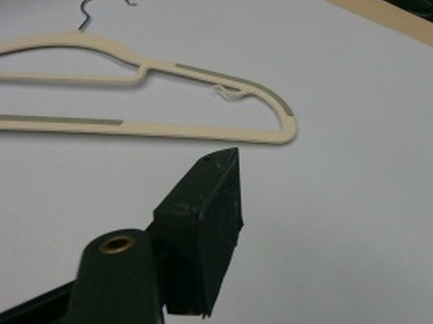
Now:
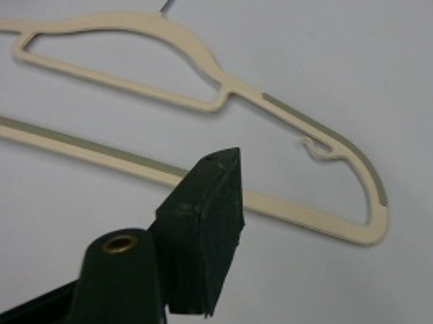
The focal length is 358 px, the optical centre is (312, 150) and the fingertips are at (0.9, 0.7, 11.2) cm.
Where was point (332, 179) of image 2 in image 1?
[245, 109]
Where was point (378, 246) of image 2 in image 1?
[292, 143]
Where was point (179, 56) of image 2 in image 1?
[99, 56]
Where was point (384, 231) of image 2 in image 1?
[295, 132]
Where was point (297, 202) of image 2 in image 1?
[219, 128]
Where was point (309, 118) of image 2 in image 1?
[217, 73]
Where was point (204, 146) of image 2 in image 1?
[133, 109]
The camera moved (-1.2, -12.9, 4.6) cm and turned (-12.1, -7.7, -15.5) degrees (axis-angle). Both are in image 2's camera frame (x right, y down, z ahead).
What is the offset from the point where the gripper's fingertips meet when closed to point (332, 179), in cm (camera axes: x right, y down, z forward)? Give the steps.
Match in image 1: (245, 109)
Lens distortion: small
Without the rotation = (245, 109) rotated by (12.1, 7.7, 15.5) degrees = (316, 20)
Disparity in y = 20 - 179 = -159 px
Pixels from centre = 20 - 150 = -130 px
Depth = (focal length * move down - pixels from centre * move ahead) / disparity = (358 * (-12.9) - (-130) * 4.6) / (-159) = (-4618.2 - (-598)) / (-159) = -4020.2 / (-159) = 25.3 cm
Right of the camera = (x - centre x) * depth / focal length = (332 - 312) * 25.3 / 358 = 1.4 cm
Down from the camera = (y - centre y) * depth / focal length = (179 - 150) * 25.3 / 358 = 2.0 cm
Offset = (right, down, depth) - fingertips = (1.4, 2.0, 25.3) - (0.9, 0.7, 11.2) = (0.5, 1.3, 14.1) cm
Would the fingertips close on that exact spot? no
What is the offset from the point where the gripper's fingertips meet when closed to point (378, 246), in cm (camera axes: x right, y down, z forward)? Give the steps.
Match in image 1: (292, 143)
Lens distortion: small
Without the rotation = (292, 143) rotated by (12.1, 7.7, 15.5) degrees = (353, 68)
Disparity in y = 68 - 246 = -178 px
Pixels from centre = 68 - 150 = -82 px
Depth = (focal length * move down - pixels from centre * move ahead) / disparity = (358 * (-12.9) - (-82) * 4.6) / (-178) = (-4618.2 - (-377.2)) / (-178) = -4241 / (-178) = 23.8 cm
Right of the camera = (x - centre x) * depth / focal length = (378 - 312) * 23.8 / 358 = 4.4 cm
Down from the camera = (y - centre y) * depth / focal length = (246 - 150) * 23.8 / 358 = 6.4 cm
Offset = (right, down, depth) - fingertips = (4.4, 6.4, 23.8) - (0.9, 0.7, 11.2) = (3.5, 5.7, 12.6) cm
Would the fingertips close on that exact spot? no
